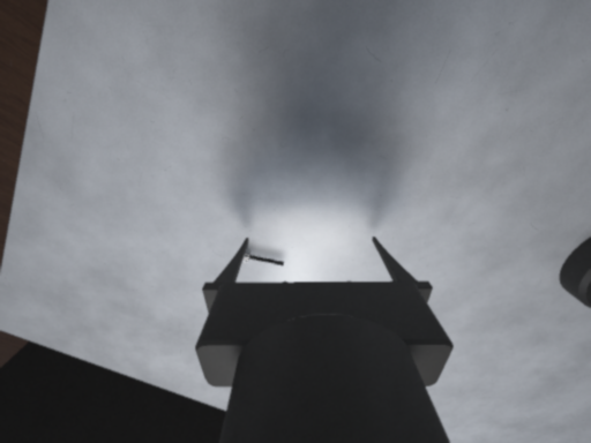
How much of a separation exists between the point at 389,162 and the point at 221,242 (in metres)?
0.149

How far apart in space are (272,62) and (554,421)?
59.8 centimetres

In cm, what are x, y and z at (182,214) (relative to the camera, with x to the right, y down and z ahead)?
(-9.1, -0.6, 19.1)

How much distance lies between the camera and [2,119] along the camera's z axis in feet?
3.137

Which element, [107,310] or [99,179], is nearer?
[99,179]

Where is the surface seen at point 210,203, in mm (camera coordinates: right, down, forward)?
(-67, -14, 186)

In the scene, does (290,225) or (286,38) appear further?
(290,225)

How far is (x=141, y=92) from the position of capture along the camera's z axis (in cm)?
14.8

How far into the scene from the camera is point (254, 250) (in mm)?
207

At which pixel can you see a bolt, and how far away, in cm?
(261,258), 20.2 cm

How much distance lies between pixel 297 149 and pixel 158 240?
0.144 metres

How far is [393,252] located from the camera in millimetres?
204

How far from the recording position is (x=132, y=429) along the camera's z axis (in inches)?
17.37

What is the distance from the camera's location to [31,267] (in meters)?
0.224

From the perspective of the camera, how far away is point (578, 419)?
344 millimetres

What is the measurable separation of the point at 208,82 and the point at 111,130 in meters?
0.077

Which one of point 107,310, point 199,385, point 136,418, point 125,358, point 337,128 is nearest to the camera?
point 337,128

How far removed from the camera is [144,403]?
0.478 m
